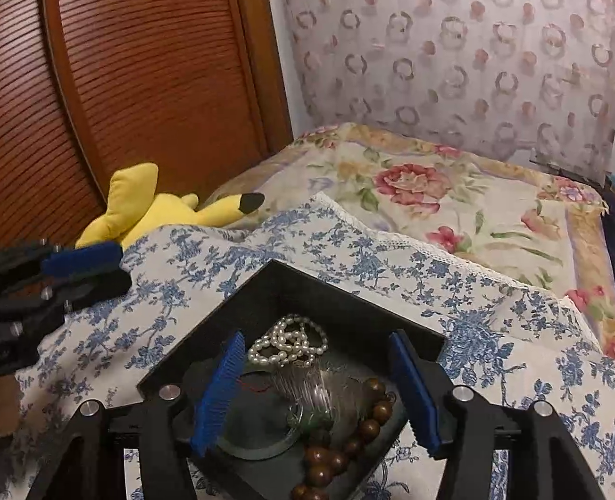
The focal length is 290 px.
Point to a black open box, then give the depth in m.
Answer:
(271,285), 0.206 m

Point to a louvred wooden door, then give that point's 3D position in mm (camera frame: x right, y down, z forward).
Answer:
[129,87], at (-522, -482, 636)

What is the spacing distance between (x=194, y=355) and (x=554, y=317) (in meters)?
0.519

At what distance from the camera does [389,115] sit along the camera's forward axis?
1.755 meters

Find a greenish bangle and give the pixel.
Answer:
(261, 436)

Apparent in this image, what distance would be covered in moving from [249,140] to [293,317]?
3.561 ft

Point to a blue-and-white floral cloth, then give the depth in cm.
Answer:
(530,346), 16.6 cm

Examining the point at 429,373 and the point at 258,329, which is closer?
the point at 429,373

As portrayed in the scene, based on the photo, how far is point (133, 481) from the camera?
0.426ft

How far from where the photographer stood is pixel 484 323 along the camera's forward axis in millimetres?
422

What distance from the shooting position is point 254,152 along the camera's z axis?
1.190 m

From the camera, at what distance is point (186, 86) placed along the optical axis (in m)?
0.806

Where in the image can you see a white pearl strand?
(290, 342)

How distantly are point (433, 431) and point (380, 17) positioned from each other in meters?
1.997

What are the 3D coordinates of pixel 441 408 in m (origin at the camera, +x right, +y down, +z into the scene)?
(0.038, 0.045, 0.067)

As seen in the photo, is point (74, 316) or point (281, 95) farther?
point (281, 95)

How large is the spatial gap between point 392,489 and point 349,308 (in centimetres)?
11.8

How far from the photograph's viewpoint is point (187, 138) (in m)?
0.885

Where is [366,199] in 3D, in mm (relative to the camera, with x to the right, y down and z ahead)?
(178, -154, 856)

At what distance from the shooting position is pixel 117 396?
187mm

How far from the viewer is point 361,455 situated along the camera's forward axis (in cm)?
13.6
